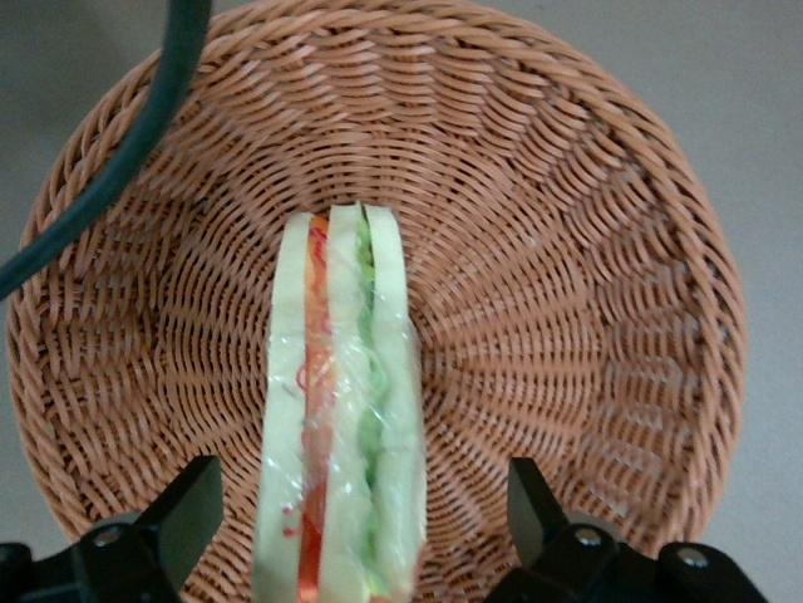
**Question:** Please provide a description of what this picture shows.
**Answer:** The picture shows a sandwich in clear wrapping lying inside a round wicker basket on a grey surface, with two black gripper fingers visible at the bottom edge.

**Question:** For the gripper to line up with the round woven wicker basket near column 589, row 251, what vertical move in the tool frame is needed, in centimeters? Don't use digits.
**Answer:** seven centimetres up

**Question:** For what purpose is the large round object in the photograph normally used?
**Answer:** It is normally used for holding or carrying items such as bread or fruit.

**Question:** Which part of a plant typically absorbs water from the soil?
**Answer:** The roots typically absorb water from the soil.

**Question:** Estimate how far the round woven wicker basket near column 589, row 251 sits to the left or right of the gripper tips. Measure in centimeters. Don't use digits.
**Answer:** ten centimetres right

